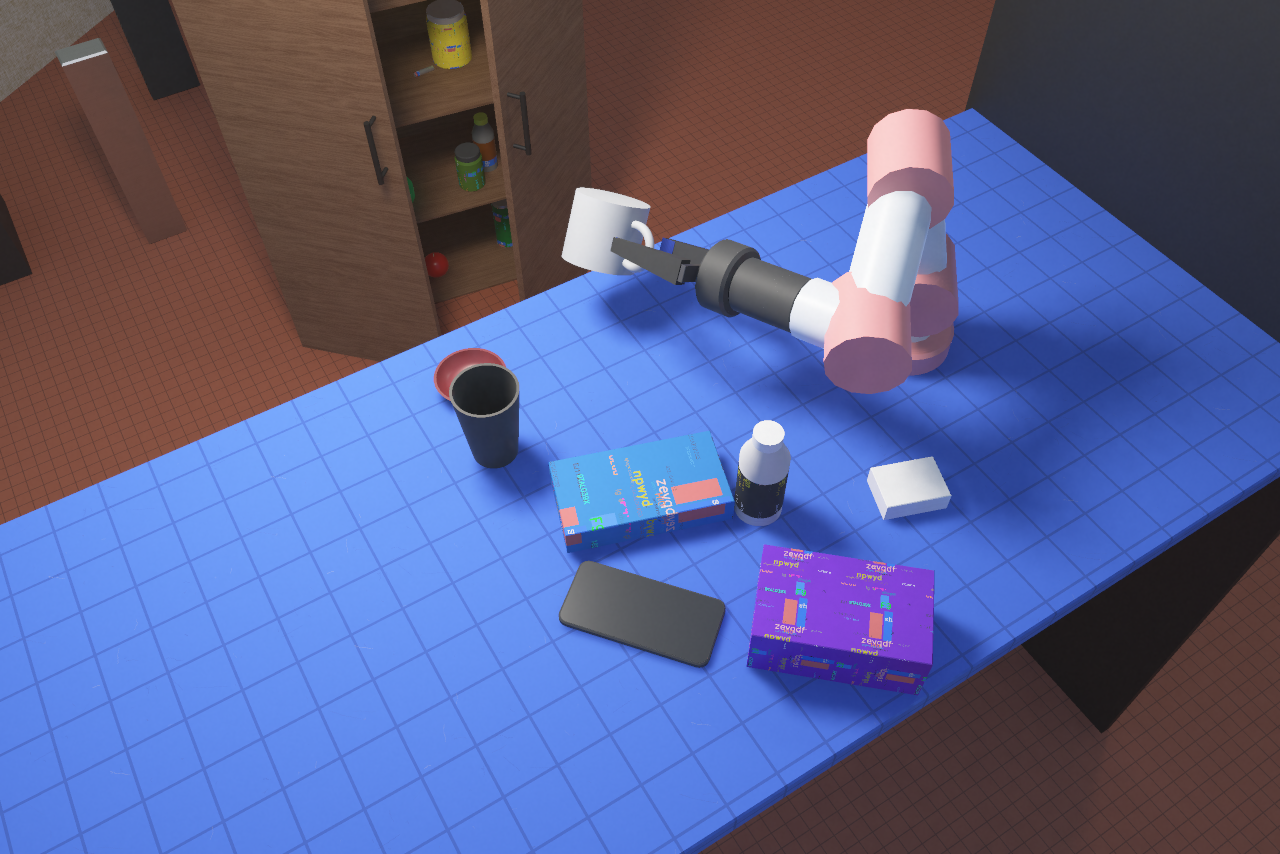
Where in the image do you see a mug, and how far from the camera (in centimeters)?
(601, 228), 118.9 centimeters

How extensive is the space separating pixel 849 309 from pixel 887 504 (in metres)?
0.215

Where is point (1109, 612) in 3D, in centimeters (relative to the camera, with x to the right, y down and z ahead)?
(76.7, 30.3, 176.8)

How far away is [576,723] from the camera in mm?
994

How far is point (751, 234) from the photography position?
139.1 cm

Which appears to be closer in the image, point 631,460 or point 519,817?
point 519,817

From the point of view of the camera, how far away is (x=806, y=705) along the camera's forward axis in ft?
3.292

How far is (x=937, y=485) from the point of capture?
112.2cm

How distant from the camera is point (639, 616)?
3.448 feet

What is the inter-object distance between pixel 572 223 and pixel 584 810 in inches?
24.51

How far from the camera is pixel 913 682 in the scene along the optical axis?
989 mm

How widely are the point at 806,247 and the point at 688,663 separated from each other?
596 millimetres

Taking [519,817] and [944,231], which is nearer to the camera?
[519,817]

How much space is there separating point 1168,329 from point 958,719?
36.51 inches

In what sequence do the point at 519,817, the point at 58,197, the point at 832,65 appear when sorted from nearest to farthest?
the point at 519,817
the point at 58,197
the point at 832,65

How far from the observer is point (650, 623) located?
104.6 centimetres

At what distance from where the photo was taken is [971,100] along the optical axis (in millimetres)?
1544

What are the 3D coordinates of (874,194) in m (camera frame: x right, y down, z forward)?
(0.228, -0.227, 1.054)
